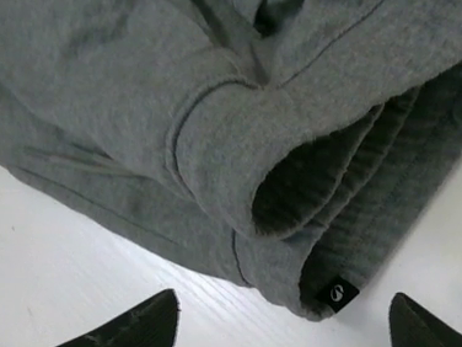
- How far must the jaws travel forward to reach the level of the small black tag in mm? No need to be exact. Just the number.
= 53
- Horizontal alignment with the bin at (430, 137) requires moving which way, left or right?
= not visible
